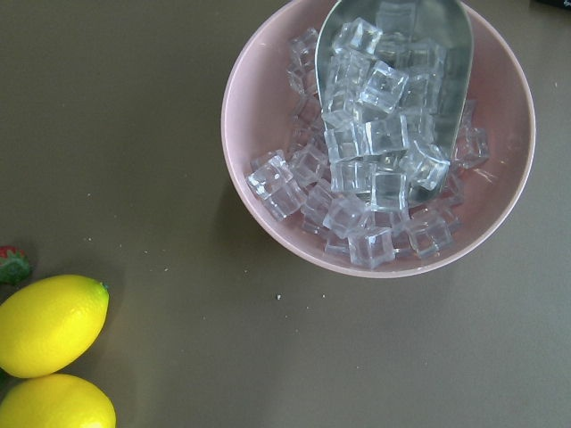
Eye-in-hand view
- Work out how far the spot at pixel (323, 144) is from the camera's viewpoint.
- 304 mm.
- The spot at pixel (176, 113) and the spot at pixel (257, 144): which is further from the camera?
- The spot at pixel (176, 113).
- What's the distance from my viewpoint to the spot at pixel (18, 168)?
- 373 mm.
- Find the depth of the spot at pixel (282, 325).
- 343 mm.
- I'd like the distance from the camera to the spot at pixel (446, 377).
- 331 mm.
